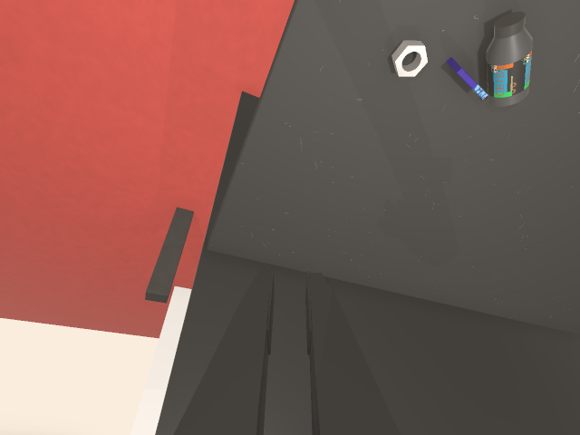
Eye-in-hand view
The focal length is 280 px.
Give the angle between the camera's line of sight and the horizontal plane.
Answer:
41 deg
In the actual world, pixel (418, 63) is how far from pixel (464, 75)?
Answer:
6.1 centimeters
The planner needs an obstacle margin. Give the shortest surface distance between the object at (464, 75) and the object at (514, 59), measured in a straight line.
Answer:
0.6 centimeters
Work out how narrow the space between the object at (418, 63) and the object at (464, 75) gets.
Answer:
3.5 centimeters
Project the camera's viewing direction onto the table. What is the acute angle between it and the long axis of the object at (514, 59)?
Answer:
29 deg
